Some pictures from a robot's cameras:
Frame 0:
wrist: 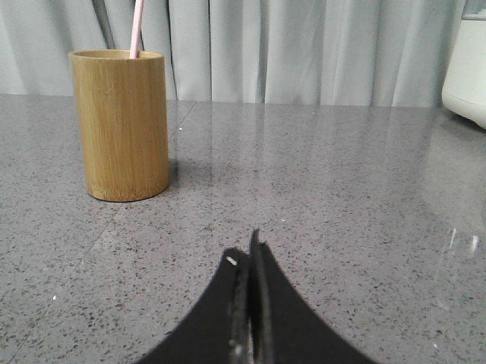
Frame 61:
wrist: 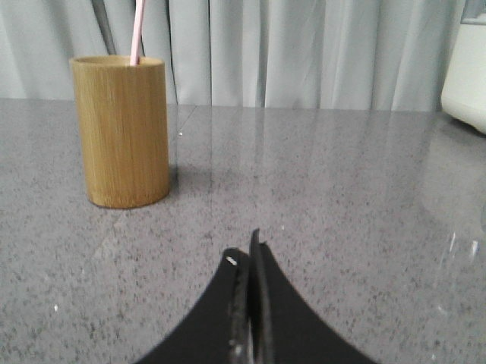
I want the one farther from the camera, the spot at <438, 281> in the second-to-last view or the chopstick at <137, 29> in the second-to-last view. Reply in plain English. Ranking the spot at <438, 281> in the second-to-last view and the chopstick at <137, 29> in the second-to-last view by depth, the farther comes out as the chopstick at <137, 29> in the second-to-last view.
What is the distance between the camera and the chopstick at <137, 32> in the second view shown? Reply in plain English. The chopstick at <137, 32> in the second view shown has a depth from the camera of 36 centimeters.
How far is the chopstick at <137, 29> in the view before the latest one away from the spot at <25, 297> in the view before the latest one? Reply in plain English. The distance of the chopstick at <137, 29> in the view before the latest one from the spot at <25, 297> in the view before the latest one is about 25 centimeters.
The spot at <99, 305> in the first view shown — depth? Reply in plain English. The camera is separated from the spot at <99, 305> in the first view shown by 23 centimeters.
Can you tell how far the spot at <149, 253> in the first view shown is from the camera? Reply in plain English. The camera sees the spot at <149, 253> in the first view shown at a depth of 28 centimeters.
